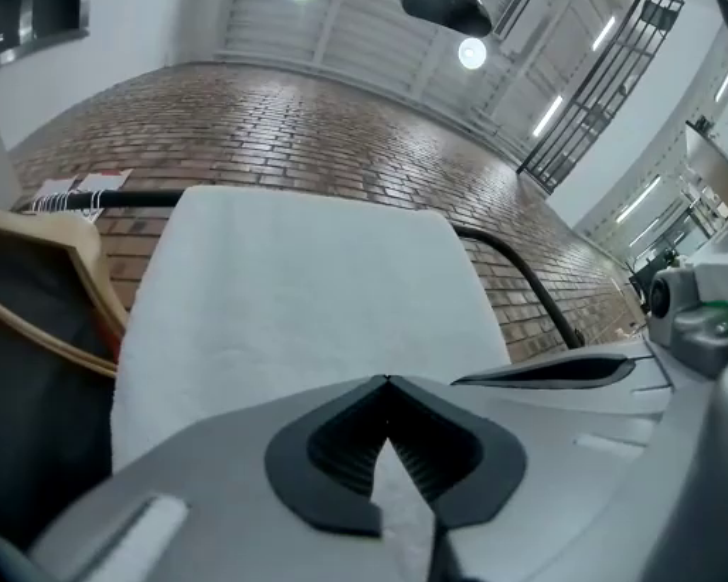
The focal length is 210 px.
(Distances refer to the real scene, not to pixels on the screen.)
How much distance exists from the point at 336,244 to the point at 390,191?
2.173ft

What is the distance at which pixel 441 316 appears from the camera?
8.50 inches

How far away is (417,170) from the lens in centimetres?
102.1

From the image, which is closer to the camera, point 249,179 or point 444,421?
point 444,421

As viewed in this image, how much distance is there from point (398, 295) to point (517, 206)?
189.1 cm

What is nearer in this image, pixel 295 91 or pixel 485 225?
pixel 485 225

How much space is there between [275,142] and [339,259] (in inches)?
33.14

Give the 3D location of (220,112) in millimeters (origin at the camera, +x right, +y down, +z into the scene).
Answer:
(-755, -881, 776)

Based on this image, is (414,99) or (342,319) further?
(414,99)

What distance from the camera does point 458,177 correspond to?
1.22 m

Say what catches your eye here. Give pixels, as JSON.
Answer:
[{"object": "cloth", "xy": [302, 296]}, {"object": "rail", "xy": [519, 269]}]

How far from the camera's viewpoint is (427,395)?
0.293 ft

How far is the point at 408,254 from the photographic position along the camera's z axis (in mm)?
251

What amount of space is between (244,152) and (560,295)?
1596 mm

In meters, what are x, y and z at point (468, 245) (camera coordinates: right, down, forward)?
(0.400, -0.173, 0.752)

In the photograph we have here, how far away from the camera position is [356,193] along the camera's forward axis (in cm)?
69.5

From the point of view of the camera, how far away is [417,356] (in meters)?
0.19

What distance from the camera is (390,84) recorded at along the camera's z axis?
2.69 m
